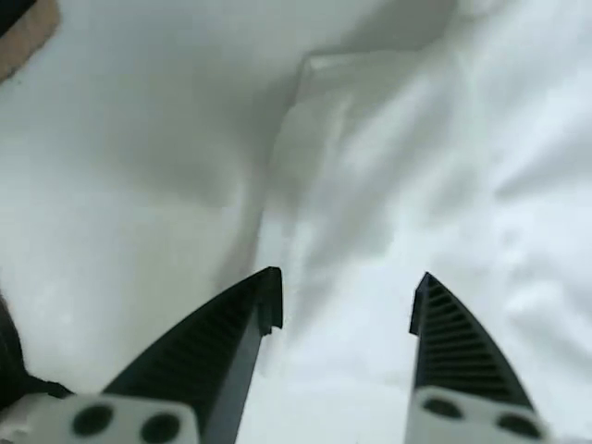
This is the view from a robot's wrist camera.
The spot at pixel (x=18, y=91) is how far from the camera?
124 millimetres
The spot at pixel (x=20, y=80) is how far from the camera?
122 millimetres
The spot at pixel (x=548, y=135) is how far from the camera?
130 millimetres
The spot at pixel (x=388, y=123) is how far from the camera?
129 millimetres
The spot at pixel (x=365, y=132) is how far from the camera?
131 millimetres
